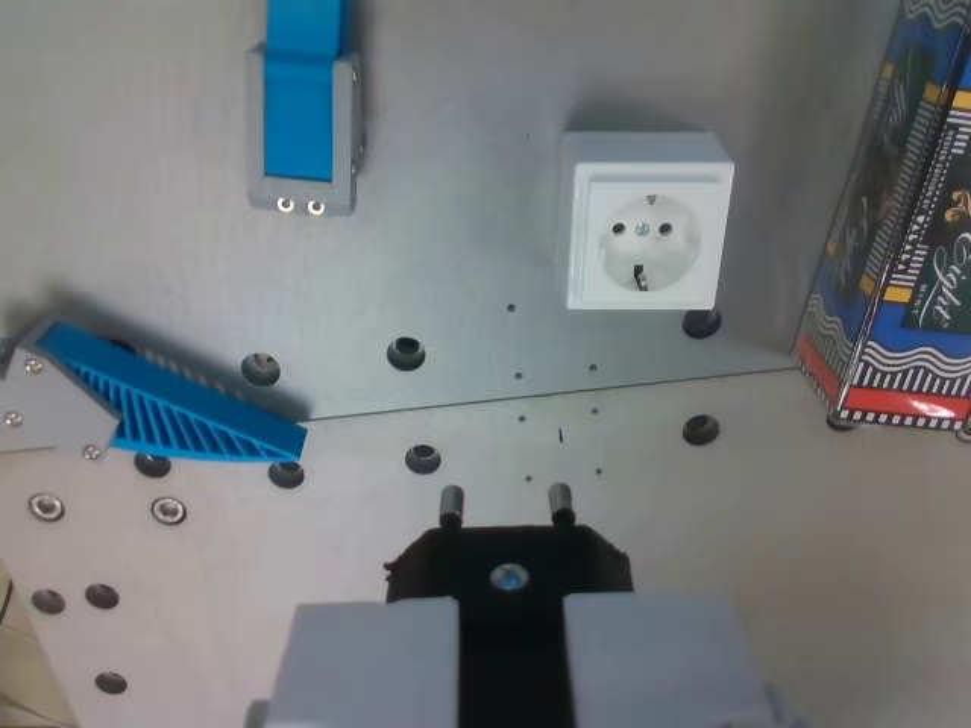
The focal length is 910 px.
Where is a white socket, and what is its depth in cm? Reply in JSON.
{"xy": [645, 196], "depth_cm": 35.7}
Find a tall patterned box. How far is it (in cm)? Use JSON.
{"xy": [885, 329], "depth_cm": 36.7}
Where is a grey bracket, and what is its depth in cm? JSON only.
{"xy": [339, 196], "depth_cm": 36.0}
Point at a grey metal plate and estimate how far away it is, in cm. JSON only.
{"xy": [129, 219], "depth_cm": 40.5}
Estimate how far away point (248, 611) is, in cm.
51.0
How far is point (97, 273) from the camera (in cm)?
41.7
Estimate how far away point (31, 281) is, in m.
0.42
